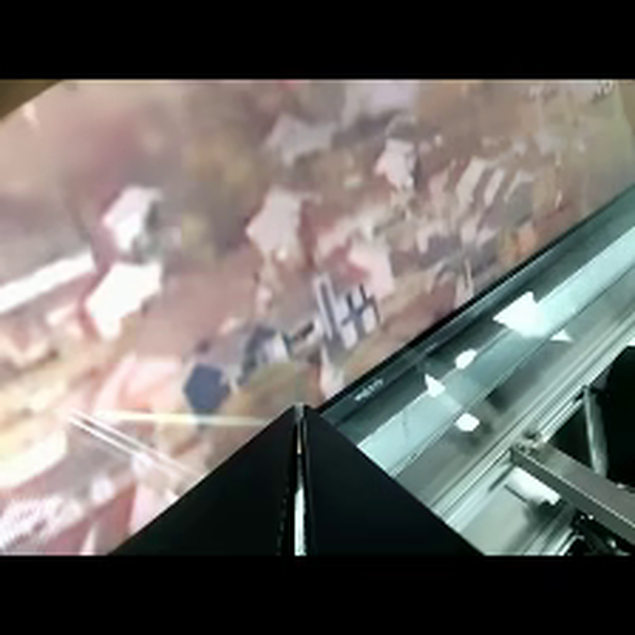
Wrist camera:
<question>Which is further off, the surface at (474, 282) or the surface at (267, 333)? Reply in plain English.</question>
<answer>The surface at (474, 282) lies farther out.</answer>
